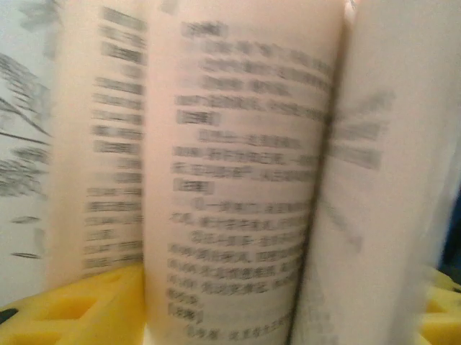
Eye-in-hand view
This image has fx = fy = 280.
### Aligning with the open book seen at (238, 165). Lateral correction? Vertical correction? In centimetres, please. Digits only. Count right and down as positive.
-0.1, -4.4

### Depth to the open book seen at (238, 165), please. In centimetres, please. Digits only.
6.7

